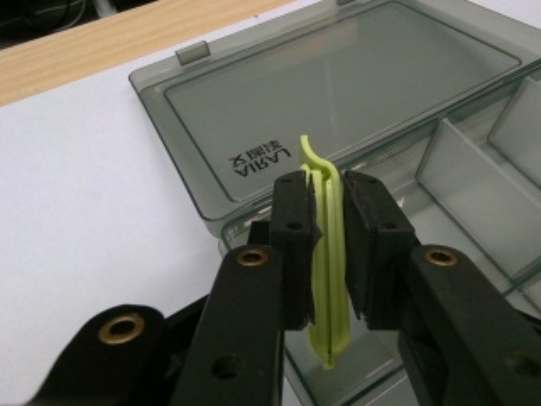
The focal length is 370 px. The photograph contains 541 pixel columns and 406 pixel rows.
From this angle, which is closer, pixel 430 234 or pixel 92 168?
pixel 430 234

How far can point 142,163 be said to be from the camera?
196mm

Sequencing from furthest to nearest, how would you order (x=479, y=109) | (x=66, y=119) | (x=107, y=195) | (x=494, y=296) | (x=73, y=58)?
1. (x=73, y=58)
2. (x=66, y=119)
3. (x=107, y=195)
4. (x=479, y=109)
5. (x=494, y=296)

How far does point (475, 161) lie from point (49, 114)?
0.737ft

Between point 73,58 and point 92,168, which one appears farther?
point 73,58

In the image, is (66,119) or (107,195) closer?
(107,195)

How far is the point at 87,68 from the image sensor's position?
263 millimetres

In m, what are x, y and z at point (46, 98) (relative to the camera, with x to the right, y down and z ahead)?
(-0.132, -0.062, 0.228)

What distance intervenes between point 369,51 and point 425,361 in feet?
0.668

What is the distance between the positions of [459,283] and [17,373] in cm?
16.0

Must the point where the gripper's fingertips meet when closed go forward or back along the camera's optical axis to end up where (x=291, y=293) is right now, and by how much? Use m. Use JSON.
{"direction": "back", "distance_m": 0.029}

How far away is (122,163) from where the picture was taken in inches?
7.75

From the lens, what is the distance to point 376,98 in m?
0.201

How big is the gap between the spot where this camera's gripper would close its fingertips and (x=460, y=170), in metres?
0.068

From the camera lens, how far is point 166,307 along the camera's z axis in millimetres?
153

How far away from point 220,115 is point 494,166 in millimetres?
135

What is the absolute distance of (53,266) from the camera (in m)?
0.168

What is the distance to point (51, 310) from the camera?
6.19 inches

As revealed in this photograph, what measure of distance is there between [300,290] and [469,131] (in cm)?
14.0

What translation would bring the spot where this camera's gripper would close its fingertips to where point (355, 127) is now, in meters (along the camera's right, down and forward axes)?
(0.026, -0.042, 0.081)

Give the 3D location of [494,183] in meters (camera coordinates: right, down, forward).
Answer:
(0.083, -0.007, 0.129)

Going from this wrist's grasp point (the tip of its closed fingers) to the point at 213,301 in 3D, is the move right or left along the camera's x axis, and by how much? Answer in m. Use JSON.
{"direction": "left", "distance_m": 0.028}

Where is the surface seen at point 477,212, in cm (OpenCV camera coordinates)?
(8.5, 0.4, 14.4)

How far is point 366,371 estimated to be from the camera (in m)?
0.131

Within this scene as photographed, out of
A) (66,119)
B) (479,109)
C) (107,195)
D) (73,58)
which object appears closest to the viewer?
(479,109)

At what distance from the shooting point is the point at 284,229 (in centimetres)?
7.7
